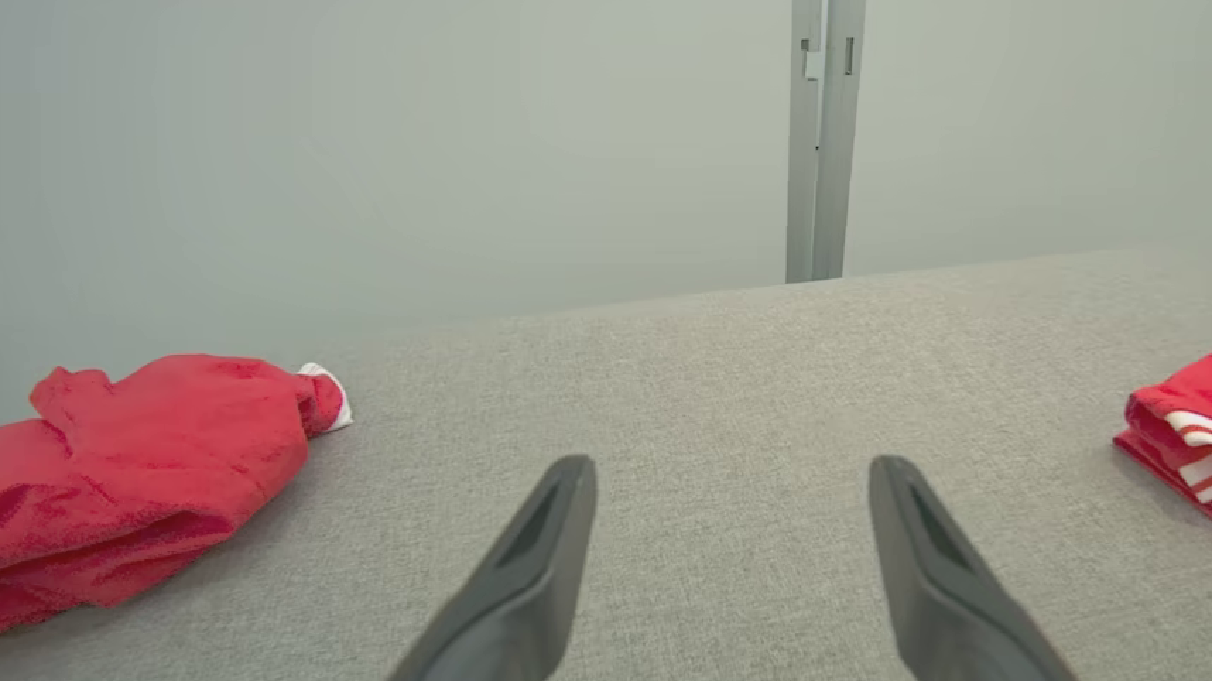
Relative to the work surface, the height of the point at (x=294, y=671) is 0 mm.
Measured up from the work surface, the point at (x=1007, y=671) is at 133 mm.
